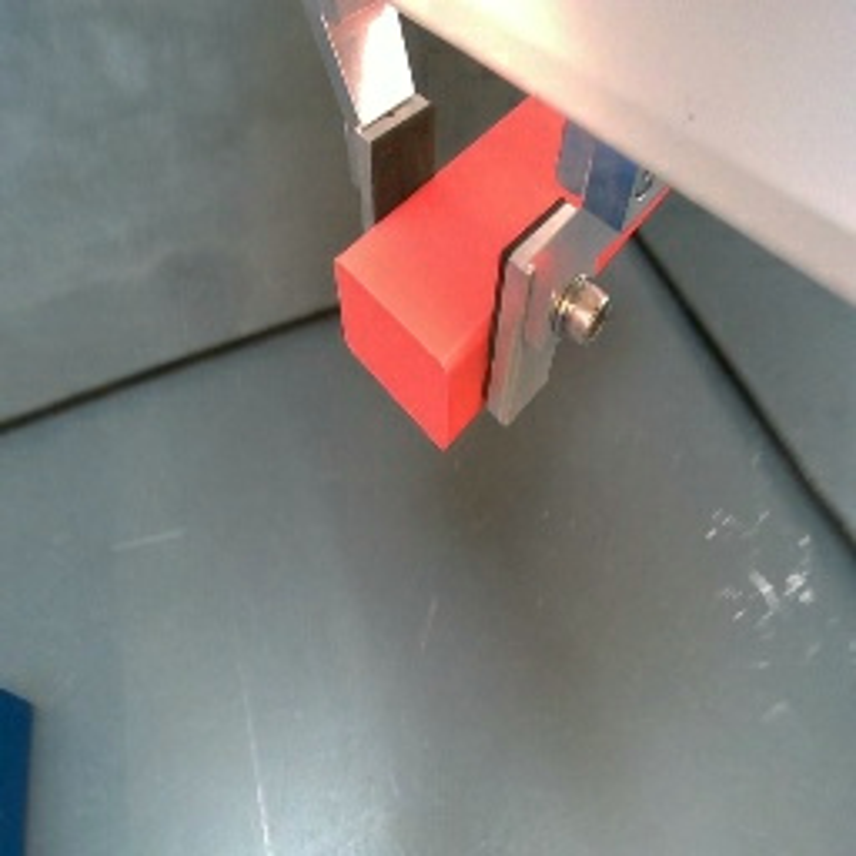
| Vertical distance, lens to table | 0.205 meters |
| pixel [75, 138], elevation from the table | 0.071 meters |
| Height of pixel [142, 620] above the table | 0.000 meters |
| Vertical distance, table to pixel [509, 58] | 0.164 meters |
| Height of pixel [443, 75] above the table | 0.064 meters |
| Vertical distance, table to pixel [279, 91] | 0.070 meters |
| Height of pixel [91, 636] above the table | 0.000 meters |
